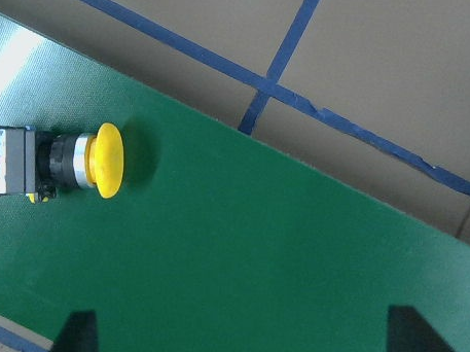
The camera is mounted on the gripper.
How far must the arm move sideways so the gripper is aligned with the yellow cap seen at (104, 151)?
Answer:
left: 6.3 centimeters
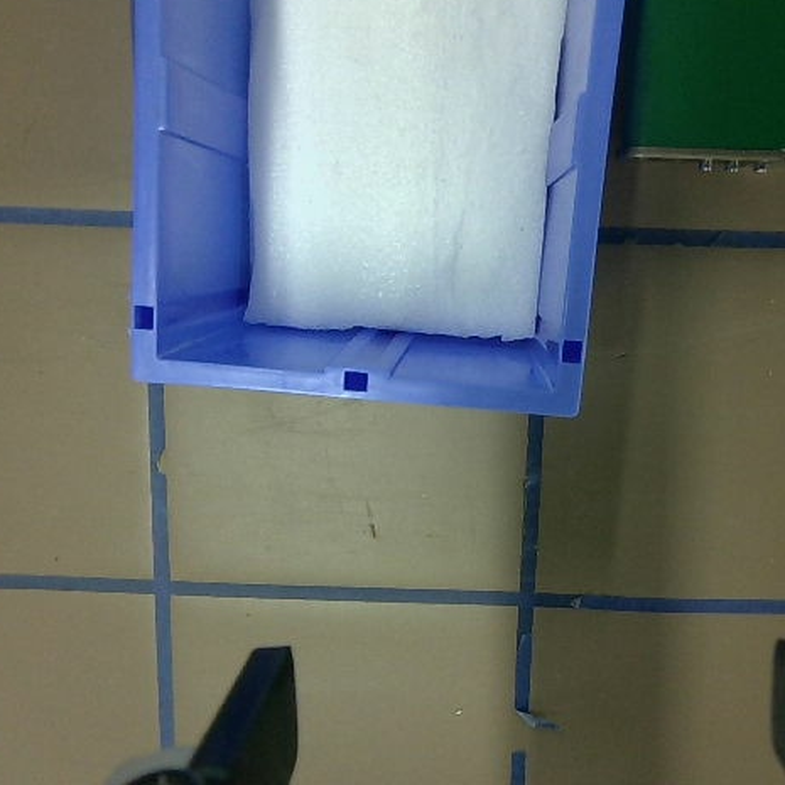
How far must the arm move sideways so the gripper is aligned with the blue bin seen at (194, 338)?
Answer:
left: 14.9 centimeters
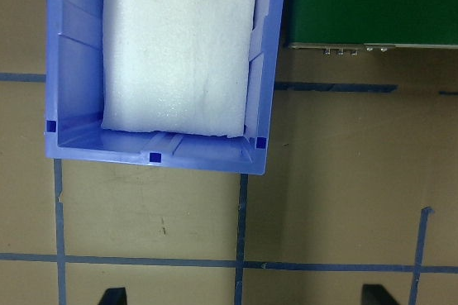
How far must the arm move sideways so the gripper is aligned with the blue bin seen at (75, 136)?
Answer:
left: 15.0 centimeters
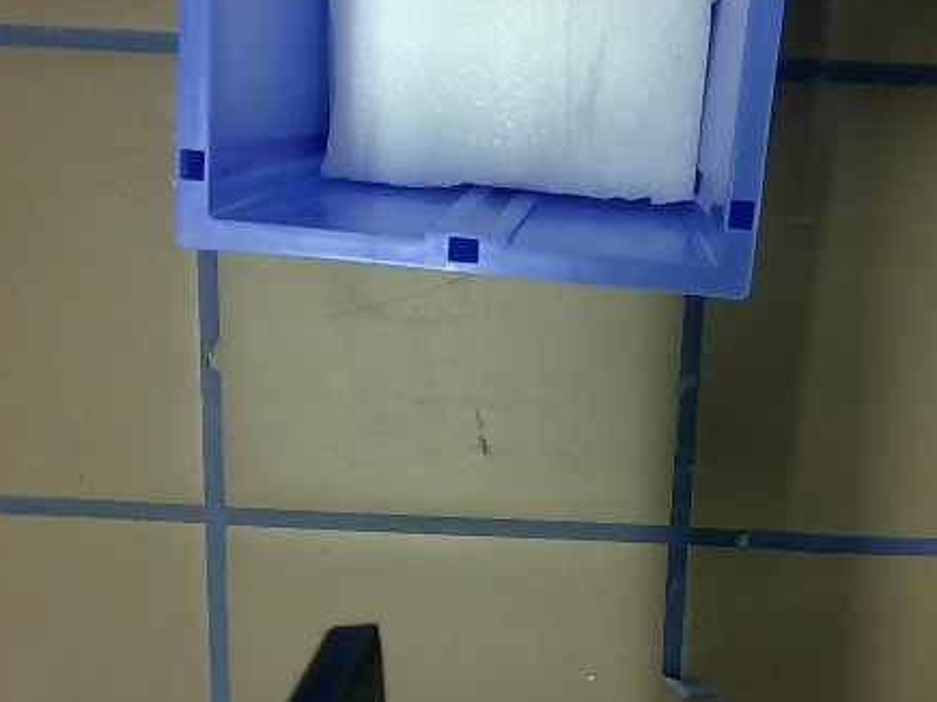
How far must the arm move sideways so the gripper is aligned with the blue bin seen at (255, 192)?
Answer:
left: 14.8 centimeters
